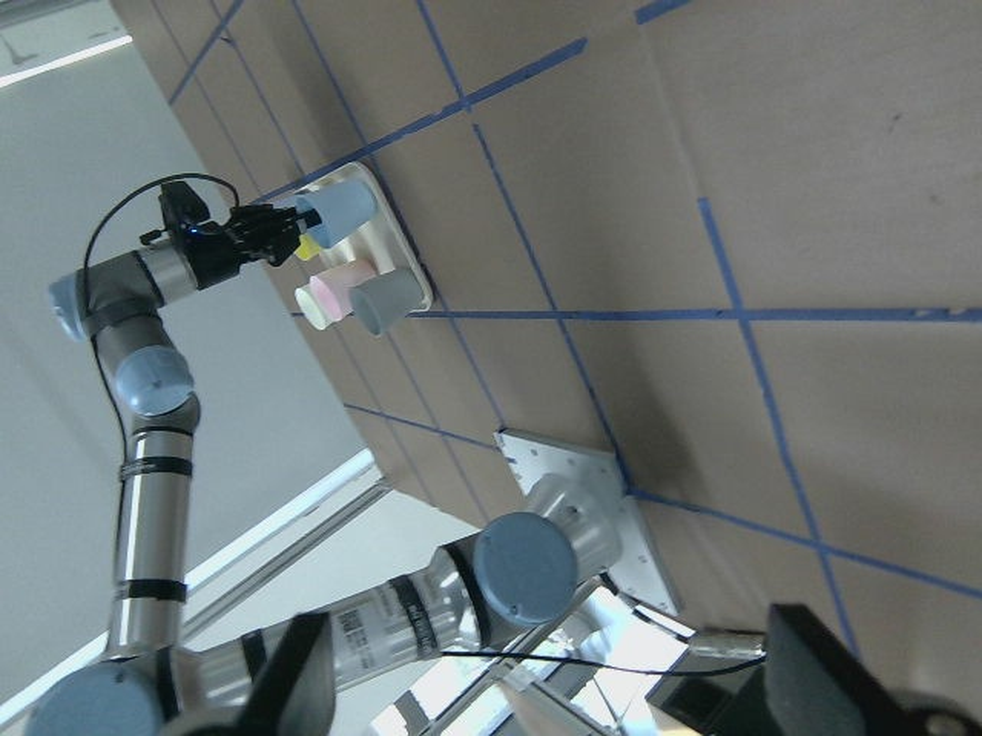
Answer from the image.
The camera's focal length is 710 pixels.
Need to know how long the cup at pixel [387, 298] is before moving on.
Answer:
101mm
